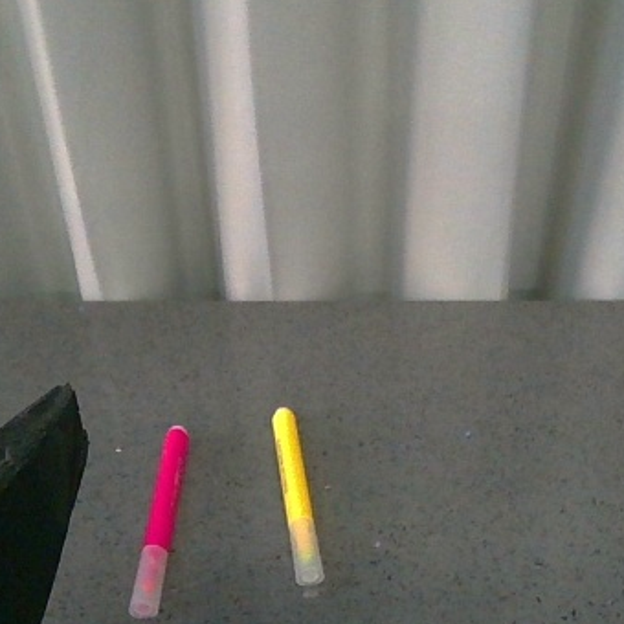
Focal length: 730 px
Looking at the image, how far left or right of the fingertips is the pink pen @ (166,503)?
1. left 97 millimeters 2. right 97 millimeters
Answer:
1. left 97 millimeters
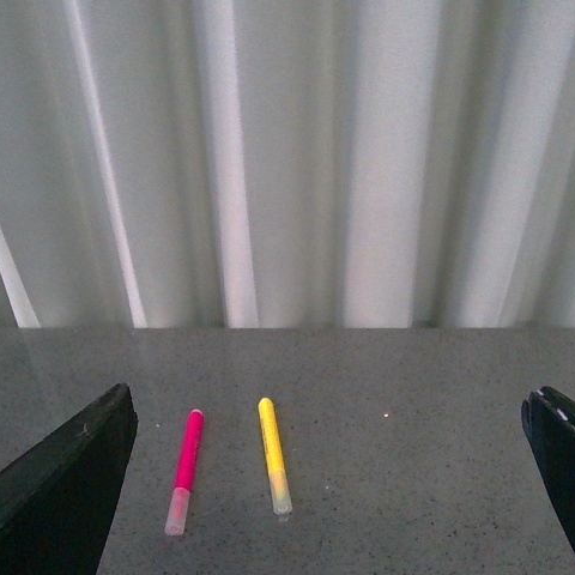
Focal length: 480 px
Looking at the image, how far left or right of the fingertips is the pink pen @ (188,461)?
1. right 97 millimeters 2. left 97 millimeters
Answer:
2. left 97 millimeters
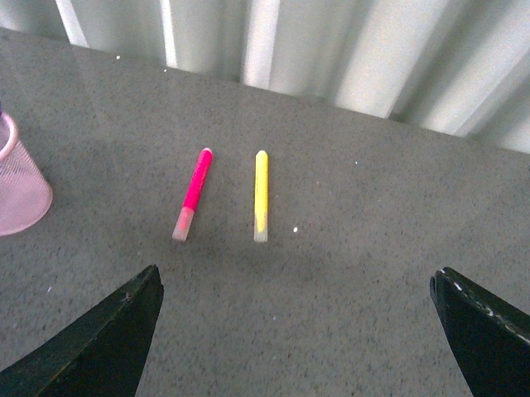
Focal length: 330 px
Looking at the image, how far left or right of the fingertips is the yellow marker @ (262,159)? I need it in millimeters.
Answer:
left 14 millimeters
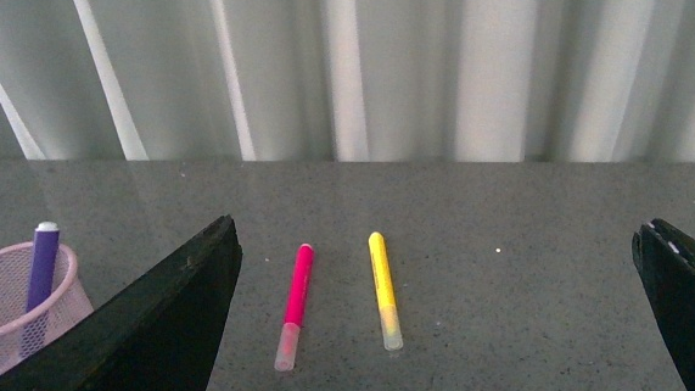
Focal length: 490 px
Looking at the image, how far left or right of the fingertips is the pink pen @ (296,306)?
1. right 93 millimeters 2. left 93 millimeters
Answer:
2. left 93 millimeters
